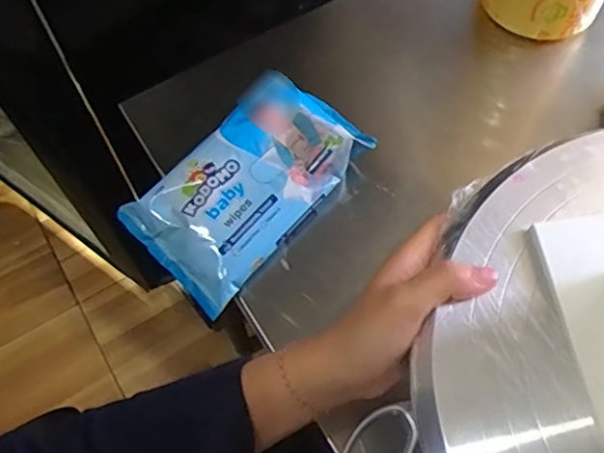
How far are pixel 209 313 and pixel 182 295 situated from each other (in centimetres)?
82.9

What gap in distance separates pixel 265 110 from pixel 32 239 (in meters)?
1.01

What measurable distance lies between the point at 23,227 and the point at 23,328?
0.752 ft

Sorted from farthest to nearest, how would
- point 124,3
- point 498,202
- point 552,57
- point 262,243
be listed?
point 124,3 → point 552,57 → point 262,243 → point 498,202

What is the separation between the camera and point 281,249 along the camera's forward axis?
450 mm

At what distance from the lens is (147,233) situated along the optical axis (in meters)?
0.45

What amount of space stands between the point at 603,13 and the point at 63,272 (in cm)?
109.8

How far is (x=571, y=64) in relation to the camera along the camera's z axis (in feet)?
1.88

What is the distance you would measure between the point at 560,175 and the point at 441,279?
10.0 centimetres

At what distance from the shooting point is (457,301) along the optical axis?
295 mm

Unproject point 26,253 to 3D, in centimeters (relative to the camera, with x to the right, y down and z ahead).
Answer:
(-58.9, 5.7, 128.6)

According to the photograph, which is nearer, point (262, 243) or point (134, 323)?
point (262, 243)

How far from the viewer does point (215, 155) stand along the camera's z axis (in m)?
0.46

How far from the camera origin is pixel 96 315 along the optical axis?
4.036 ft

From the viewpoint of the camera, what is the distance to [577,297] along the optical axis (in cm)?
29.1

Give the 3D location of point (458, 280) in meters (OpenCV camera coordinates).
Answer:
(0.075, 0.026, 0.287)

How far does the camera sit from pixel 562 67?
0.58 metres

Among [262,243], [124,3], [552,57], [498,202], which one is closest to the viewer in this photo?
[498,202]

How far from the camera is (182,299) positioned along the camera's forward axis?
4.058 ft

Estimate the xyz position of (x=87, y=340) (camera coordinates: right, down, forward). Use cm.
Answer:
(-43.9, 23.4, 123.2)

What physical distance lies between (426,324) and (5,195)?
4.179ft

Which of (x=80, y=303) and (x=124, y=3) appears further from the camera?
(x=80, y=303)
